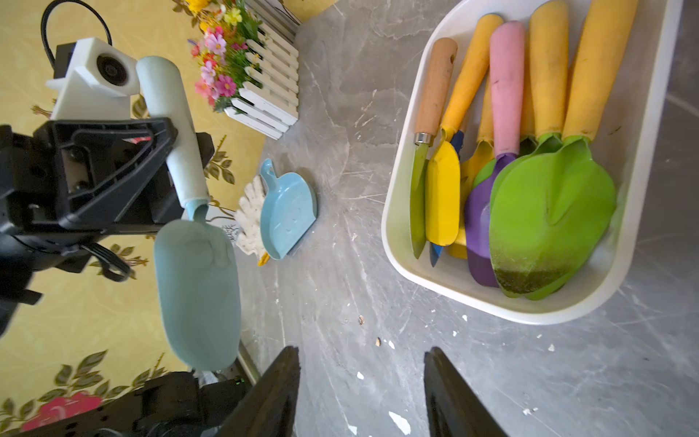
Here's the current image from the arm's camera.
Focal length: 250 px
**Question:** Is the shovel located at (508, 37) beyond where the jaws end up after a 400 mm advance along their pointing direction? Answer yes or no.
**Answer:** No

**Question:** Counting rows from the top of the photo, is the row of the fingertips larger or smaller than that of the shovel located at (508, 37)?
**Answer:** Larger

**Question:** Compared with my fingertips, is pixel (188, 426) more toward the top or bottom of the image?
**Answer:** Bottom

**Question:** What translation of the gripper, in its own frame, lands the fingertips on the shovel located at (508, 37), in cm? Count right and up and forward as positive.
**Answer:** (11.9, 12.2, 17.5)

